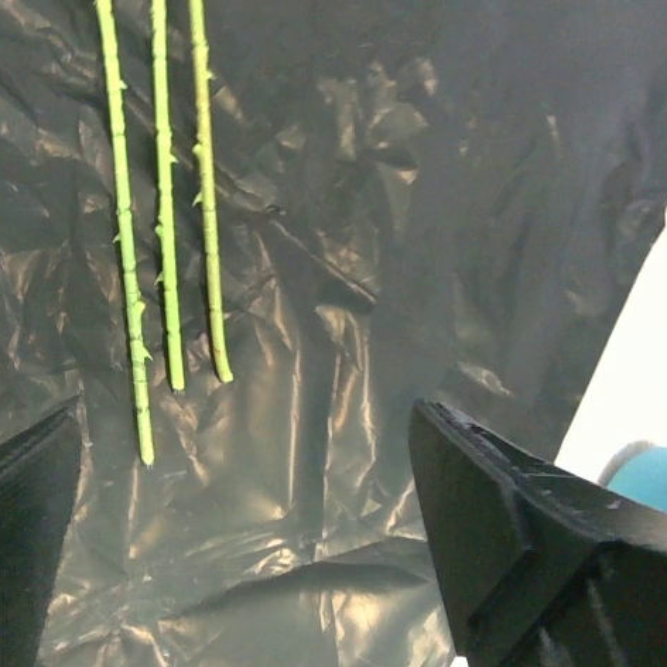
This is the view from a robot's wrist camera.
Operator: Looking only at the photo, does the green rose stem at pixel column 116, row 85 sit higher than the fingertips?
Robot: yes
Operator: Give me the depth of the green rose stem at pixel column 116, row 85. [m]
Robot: 0.22 m
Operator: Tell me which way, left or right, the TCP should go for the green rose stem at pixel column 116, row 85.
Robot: left
